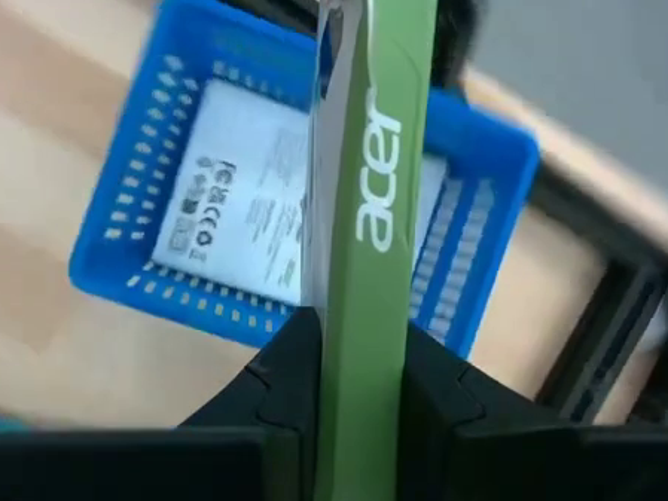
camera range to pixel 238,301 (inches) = 8.0
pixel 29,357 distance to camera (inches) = 8.6
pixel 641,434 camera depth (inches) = 1.5
